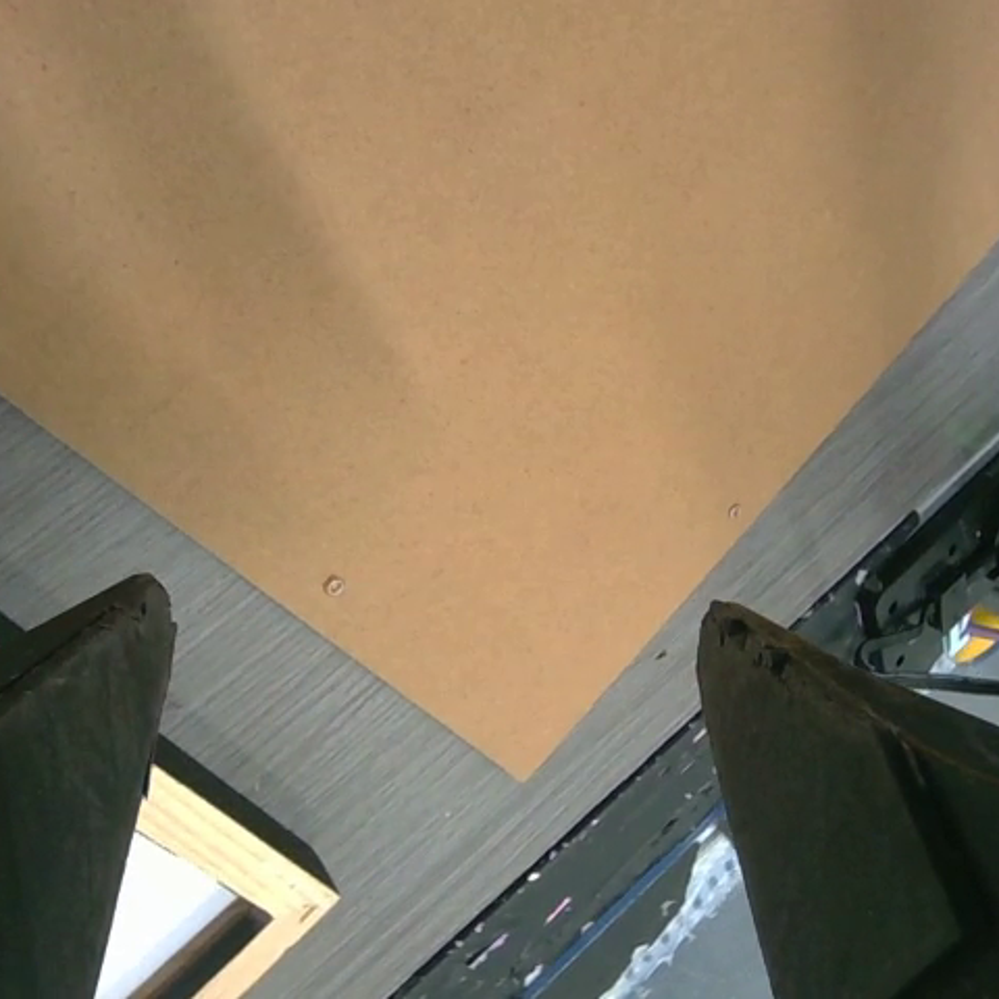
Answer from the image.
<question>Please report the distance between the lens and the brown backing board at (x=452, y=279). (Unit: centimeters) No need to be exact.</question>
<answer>about 22 cm</answer>
